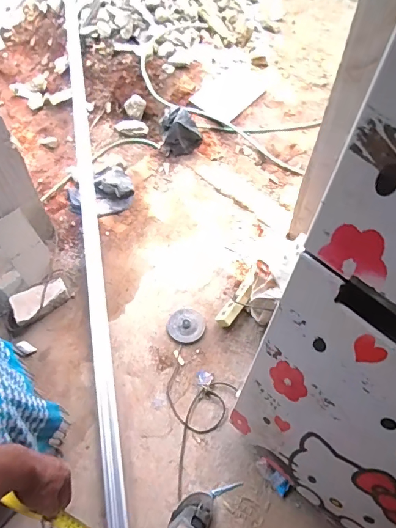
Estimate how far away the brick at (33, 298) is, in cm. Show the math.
Edge pixels: (12, 313), (67, 290)
Physical span ~ 22.6 cm
Span in the image = sqrt((67 - 12)**2 + (313 - 290)**2) = 60 px
Focal length ~ 400 px
Distance = focal length * physical span / span in the image = 400 * 22.6 / 60 = 150.7 cm
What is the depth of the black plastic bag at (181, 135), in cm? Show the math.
Edge pixels: (178, 107), (178, 156)
Physical span ~ 23.3 cm
Span in the image = 156 - 107 = 49 px
Distance = focal length * physical span / span in the image = 400 * 23.3 / 49 = 190.2 cm
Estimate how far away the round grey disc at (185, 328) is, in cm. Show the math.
Edge pixels: (166, 326), (205, 326)
Physical span ~ 14.8 cm
Span in the image = 205 - 166 = 39 px
Distance = focal length * physical span / span in the image = 400 * 14.8 / 39 = 151.8 cm
